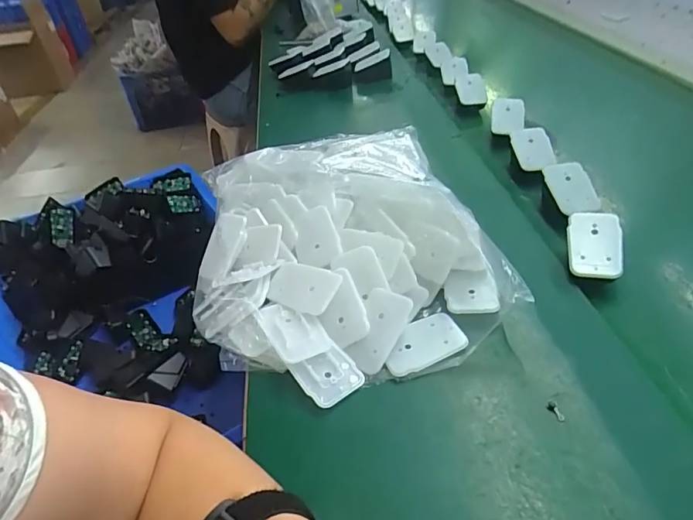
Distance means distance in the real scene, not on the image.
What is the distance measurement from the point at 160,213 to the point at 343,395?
0.547 metres

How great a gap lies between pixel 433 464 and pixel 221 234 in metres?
0.279

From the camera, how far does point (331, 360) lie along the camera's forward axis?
0.370 metres

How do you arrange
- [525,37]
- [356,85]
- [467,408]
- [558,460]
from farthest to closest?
[525,37], [356,85], [467,408], [558,460]

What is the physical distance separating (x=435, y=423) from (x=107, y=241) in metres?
0.631

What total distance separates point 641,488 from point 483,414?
0.327 feet

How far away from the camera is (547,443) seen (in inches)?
12.26

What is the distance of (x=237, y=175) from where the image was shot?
1.772ft

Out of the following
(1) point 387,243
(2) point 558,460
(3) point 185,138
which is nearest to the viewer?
(2) point 558,460

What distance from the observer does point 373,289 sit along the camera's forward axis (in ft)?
1.313

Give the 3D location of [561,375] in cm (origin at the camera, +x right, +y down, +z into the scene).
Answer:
(16.0, 8.6, 34.7)

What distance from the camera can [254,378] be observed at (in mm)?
381

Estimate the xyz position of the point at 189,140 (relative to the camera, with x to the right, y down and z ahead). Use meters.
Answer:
(-0.672, -0.512, 2.004)

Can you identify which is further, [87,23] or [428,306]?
[87,23]

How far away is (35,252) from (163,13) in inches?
31.27

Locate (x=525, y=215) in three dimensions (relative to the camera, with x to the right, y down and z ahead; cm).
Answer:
(18.6, -4.6, 48.6)

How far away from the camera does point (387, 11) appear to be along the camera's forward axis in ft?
3.569

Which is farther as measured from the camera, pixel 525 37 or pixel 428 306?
pixel 525 37

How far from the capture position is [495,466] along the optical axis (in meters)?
0.304

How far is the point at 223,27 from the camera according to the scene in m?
1.057

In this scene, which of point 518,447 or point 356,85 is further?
point 356,85

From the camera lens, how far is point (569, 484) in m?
0.290

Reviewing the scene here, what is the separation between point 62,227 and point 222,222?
1.444 feet
